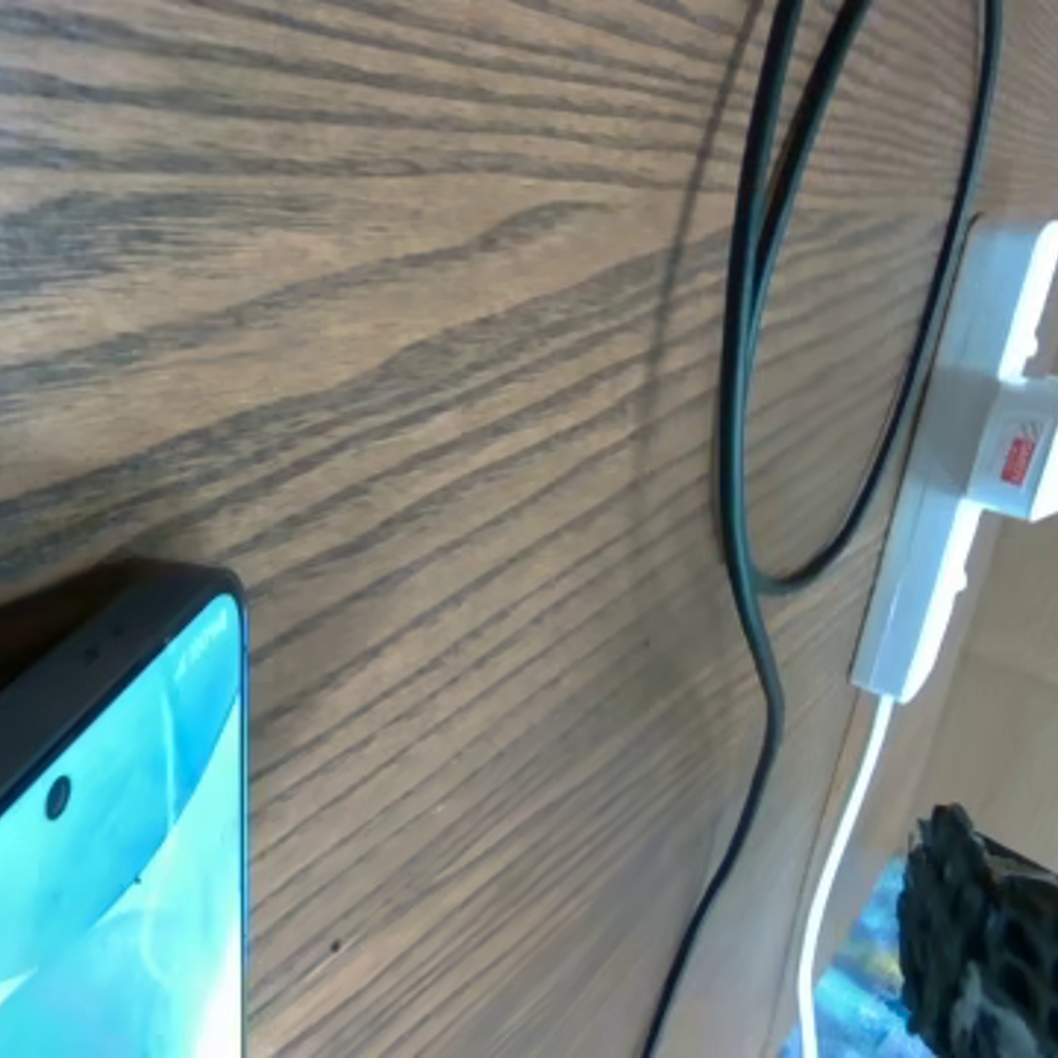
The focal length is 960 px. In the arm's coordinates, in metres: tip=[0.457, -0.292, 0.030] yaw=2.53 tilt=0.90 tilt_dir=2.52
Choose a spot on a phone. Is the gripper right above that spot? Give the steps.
Phone: pixel (7, 921)
Going straight down, the gripper lands at: (258, 747)
Error right in the image ≈ -0.033 m
Error up in the image ≈ 0.006 m, after correcting for the viewing angle (in raw pixels, the point is below the landing spot)
Image right, in the arm's axes = (cos(yaw), sin(yaw)) = (cos(2.53), sin(2.53)) = (-0.819, 0.574)
Image up, in the arm's axes = (-sin(yaw), cos(yaw)) = (-0.574, -0.819)
Move = error right × image right + error up × image up = -0.033 × (-0.819, 0.574) + 0.006 × (-0.574, -0.819) = (0.024, -0.024) m
Target = tip + move = (0.457, -0.292) + (0.024, -0.024) = (0.481, -0.316) m
Length of the move = √(0.024² + (-0.024)²) = 0.034 m
Lined up (within 0.02 m)? 0.034 ≥ 0.02, so no
